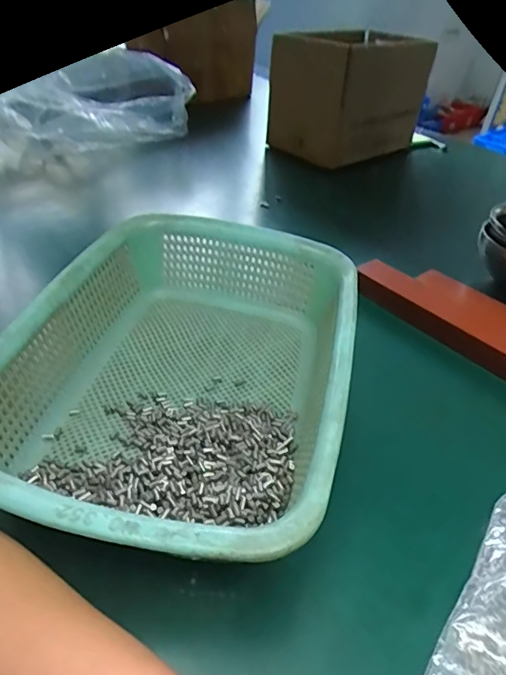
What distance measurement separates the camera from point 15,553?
0.733ft

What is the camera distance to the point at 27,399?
31.6 cm

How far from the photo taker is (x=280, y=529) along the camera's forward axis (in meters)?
0.221

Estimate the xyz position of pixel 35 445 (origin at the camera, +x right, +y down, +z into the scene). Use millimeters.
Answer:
(-149, 73, 321)

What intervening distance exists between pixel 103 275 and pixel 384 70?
0.665 metres

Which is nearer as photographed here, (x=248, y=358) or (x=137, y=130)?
(x=248, y=358)

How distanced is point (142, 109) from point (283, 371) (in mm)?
640

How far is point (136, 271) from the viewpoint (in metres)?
0.442

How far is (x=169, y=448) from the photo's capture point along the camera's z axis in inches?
12.82

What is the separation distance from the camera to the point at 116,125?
32.45 inches

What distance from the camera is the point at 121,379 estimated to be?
38.8 cm

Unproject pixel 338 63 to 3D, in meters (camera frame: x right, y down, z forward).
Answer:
(0.131, -0.419, 0.720)

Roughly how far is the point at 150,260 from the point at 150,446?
195mm

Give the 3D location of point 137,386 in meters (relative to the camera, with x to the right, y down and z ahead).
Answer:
(-0.094, 0.040, 0.383)

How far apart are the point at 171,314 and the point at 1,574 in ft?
0.919

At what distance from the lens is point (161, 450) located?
32.3 centimetres

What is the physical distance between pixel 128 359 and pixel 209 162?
0.934 m

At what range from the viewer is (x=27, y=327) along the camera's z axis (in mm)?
315

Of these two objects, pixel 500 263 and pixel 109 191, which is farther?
pixel 109 191

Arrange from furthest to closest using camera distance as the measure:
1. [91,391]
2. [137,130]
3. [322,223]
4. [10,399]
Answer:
[137,130] > [322,223] > [91,391] > [10,399]

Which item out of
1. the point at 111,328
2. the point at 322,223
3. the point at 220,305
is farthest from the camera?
the point at 322,223

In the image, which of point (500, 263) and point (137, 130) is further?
point (137, 130)

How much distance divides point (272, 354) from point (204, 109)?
0.867 m
